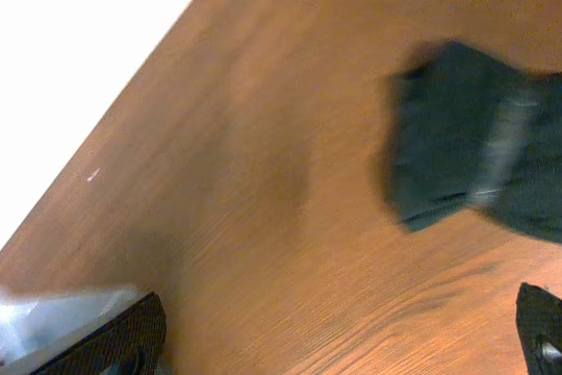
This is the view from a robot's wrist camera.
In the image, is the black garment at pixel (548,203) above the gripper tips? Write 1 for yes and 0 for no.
1
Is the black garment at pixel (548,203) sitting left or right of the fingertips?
right
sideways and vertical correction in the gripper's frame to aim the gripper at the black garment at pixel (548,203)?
right by 15.7 cm and down by 3.8 cm
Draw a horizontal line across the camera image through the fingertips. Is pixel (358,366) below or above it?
below
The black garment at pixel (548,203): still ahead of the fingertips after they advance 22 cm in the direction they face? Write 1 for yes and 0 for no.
0
